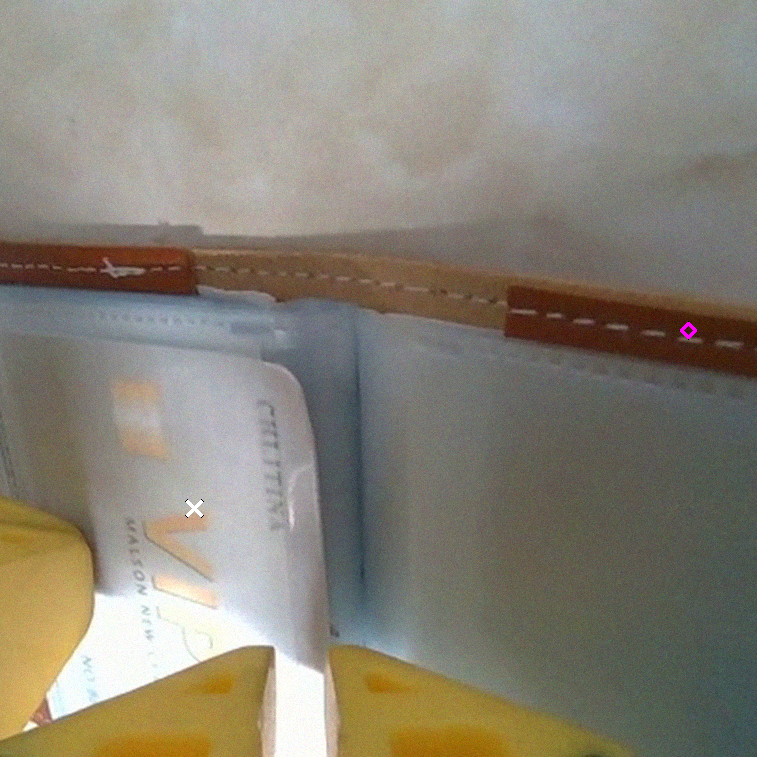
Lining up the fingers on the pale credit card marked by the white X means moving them 0.015 metres to the left and 0.014 metres up.
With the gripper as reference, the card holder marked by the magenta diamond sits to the right.
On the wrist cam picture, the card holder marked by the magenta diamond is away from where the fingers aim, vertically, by 0.048 metres up.
